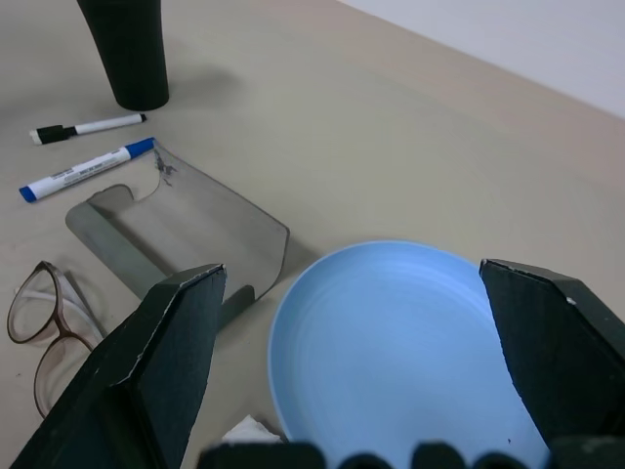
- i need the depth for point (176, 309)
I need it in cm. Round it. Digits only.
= 7
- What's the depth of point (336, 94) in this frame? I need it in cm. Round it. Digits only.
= 49
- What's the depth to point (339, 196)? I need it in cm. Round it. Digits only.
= 37
